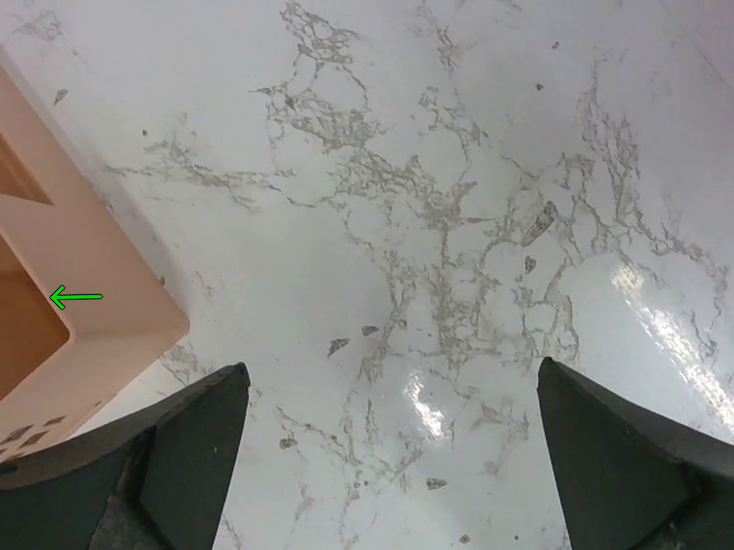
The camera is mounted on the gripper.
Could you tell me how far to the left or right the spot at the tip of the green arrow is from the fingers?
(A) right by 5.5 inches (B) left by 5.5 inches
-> (B) left by 5.5 inches
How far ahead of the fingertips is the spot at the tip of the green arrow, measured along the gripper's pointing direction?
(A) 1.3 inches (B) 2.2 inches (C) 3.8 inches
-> (B) 2.2 inches
